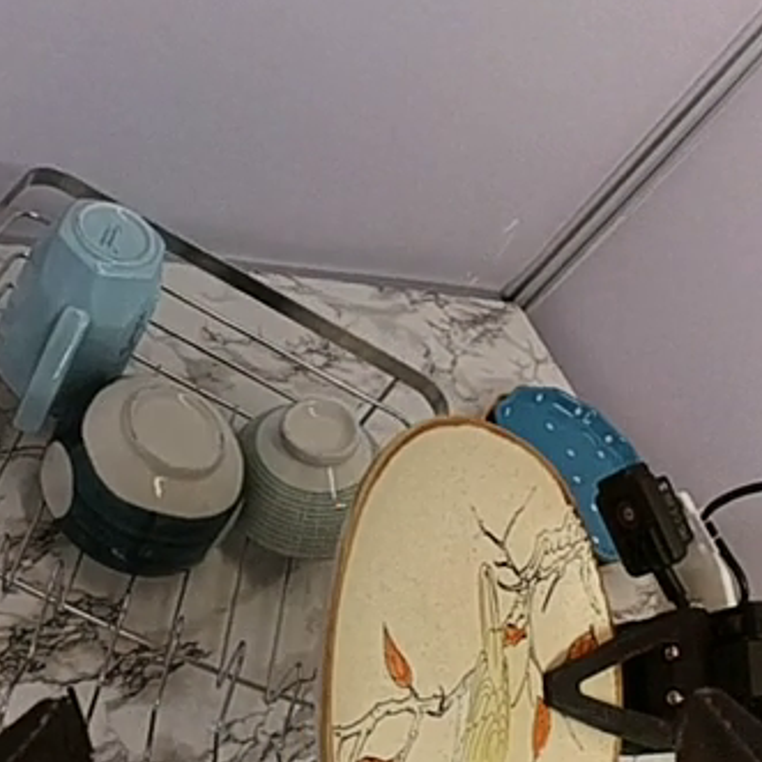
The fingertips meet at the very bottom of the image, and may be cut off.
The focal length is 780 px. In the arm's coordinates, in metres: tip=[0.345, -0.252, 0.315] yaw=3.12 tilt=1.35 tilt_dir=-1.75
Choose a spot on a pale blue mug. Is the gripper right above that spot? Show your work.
Pale blue mug: pixel (86, 293)
Spot straight below the gripper: below the picture
Error right in the picture ≈ -0.056 m
Error up in the picture ≈ 0.268 m
Picture right, in the arm's axes = (cos(yaw), sin(yaw)) = (cos(3.12), sin(3.12)) = (-1.000, 0.022)
Picture up, in the arm's axes = (-sin(yaw), cos(yaw)) = (-0.022, -1.000)
Move = error right × picture right + error up × picture up = -0.056 × (-1.000, 0.022) + 0.268 × (-0.022, -1.000) = (0.050, -0.269) m
New position = tip + move = (0.345, -0.252) + (0.050, -0.269) = (0.395, -0.521) m
Length of the move = √(0.050² + (-0.269)²) = 0.274 m
Lined up (within 0.02 m)? 0.274 ≥ 0.02, so no
